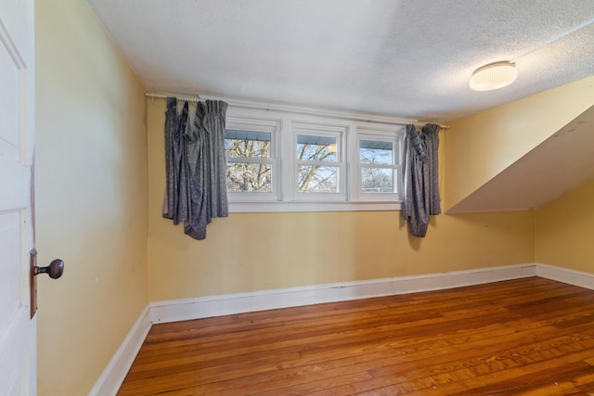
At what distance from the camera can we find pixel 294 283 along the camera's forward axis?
2.59 metres

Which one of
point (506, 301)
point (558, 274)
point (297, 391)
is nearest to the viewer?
point (297, 391)

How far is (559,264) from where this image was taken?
129 inches

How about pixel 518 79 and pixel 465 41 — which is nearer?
pixel 465 41

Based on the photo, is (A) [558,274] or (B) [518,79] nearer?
(B) [518,79]

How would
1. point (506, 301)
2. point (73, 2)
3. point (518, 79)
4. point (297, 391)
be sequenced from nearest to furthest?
1. point (73, 2)
2. point (297, 391)
3. point (518, 79)
4. point (506, 301)

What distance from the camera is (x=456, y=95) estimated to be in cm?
223

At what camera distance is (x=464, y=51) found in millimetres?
1573

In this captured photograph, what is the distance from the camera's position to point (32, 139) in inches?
25.7

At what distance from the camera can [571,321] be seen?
2191mm

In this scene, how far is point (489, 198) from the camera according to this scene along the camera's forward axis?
2920mm

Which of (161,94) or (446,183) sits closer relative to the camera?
(161,94)

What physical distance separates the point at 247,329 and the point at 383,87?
7.97 feet

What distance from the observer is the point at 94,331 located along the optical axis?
1.27m

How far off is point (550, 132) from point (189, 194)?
10.6ft

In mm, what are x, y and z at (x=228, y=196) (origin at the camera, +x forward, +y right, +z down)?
(2420, -686, -19)

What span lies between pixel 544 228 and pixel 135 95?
5169 mm

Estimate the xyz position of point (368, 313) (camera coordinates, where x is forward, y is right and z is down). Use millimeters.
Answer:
(2402, 718, 1158)

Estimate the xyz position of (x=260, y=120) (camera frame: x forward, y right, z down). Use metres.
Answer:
(2.47, -0.38, -0.80)

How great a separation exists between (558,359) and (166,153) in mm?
3418

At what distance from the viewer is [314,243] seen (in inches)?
104

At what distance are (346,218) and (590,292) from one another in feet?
9.92

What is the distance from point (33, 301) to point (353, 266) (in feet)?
8.40
